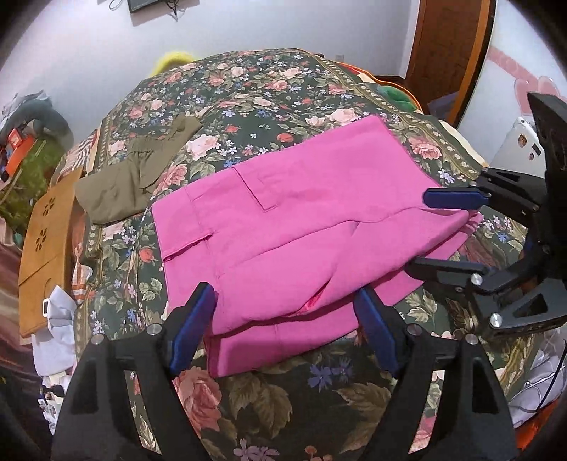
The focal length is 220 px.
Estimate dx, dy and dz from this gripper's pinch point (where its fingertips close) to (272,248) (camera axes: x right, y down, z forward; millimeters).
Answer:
(-8, -21, 15)

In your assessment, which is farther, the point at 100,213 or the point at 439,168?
the point at 100,213

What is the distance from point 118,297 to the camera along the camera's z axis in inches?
9.43

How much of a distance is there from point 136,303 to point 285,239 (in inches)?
6.96

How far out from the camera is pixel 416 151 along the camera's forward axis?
28.1 cm

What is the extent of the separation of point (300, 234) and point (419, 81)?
7.908ft

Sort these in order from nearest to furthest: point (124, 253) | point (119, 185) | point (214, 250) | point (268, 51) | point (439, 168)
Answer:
point (214, 250) < point (439, 168) < point (124, 253) < point (119, 185) < point (268, 51)

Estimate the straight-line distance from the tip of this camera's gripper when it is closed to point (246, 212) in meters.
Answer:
0.077

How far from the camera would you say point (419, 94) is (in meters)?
1.604

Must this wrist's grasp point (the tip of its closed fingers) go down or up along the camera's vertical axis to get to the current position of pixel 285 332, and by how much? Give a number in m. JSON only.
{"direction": "down", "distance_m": 0.022}

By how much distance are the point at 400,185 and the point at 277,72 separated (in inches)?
20.09

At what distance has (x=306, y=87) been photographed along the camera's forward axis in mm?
445

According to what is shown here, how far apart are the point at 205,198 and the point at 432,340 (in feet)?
0.666

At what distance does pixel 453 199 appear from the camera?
136mm

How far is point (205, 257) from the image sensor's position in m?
0.155

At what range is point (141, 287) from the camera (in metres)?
0.167

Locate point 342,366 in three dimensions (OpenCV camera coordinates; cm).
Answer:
(3.1, 7.6, 9.9)

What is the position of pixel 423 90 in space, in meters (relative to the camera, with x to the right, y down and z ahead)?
(1.389, -1.381, 1.525)

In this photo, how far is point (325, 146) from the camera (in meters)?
0.244

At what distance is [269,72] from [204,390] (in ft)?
2.158

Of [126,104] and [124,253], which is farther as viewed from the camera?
[126,104]

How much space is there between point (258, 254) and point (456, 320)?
145 mm

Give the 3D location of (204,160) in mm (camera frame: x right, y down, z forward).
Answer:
(-114, -97, 284)

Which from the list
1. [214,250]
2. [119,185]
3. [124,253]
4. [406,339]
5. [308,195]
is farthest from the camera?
[119,185]

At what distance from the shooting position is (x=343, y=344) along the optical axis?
106 mm

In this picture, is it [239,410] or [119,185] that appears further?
[119,185]

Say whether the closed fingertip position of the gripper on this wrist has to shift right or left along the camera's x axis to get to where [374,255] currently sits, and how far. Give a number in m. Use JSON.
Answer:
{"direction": "right", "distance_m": 0.050}
